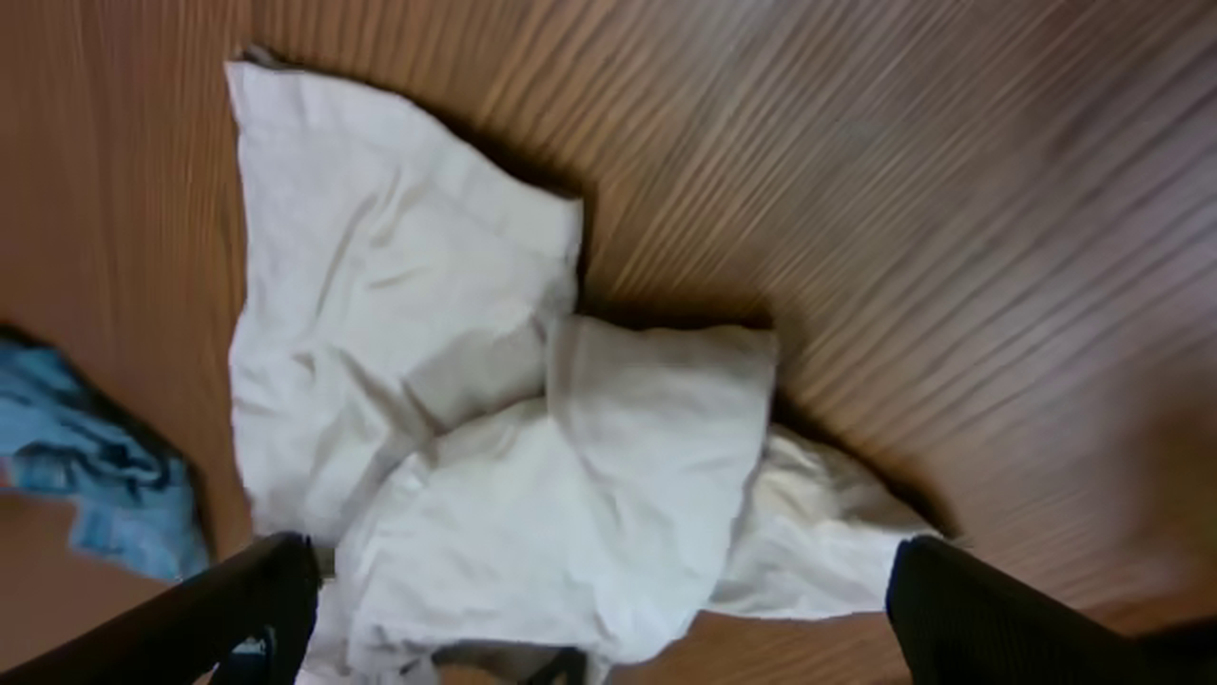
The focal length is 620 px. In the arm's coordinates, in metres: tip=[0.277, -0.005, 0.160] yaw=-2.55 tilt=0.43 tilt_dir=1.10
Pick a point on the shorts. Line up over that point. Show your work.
Shorts: pixel (554, 457)
Spot straight below the gripper: (782, 174)
Error right in the picture ≈ -0.066 m
Error up in the picture ≈ -0.110 m
Picture right, in the arm's axes = (cos(yaw), sin(yaw)) = (cos(-2.55), sin(-2.55)) = (-0.830, -0.558)
Picture up, in the arm's axes = (-sin(yaw), cos(yaw)) = (0.558, -0.830)
Move = error right * picture right + error up * picture up = -0.066 * (-0.830, -0.558) + (-0.110) * (0.558, -0.830) = (-0.007, 0.128) m
Goal = tip + move = (0.277, -0.005) + (-0.007, 0.128) = (0.270, 0.123) m
Distance to move = sqrt((-0.007)^2 + 0.128^2) = 0.128 m
Lined up before the move (within 0.02 m)? 0.128 >= 0.02, so no
